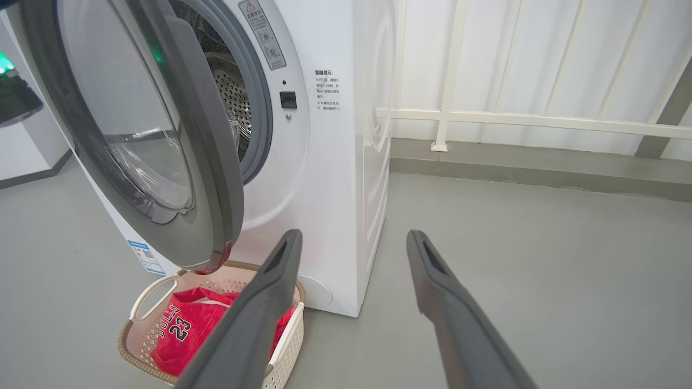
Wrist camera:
The range offset of point (439, 178) beyond point (279, 94) is 33.4 inches.
Point (253, 144) sits 17.1 inches from the camera.
Point (610, 288) has a depth from the camera of 26.6 inches.
Looking at point (627, 247) and point (360, 93), the one further back is point (627, 247).
The distance from the camera to point (634, 81) is 40.0 inches.
Point (279, 94) and point (610, 288) sit about 36.7 inches from each other.
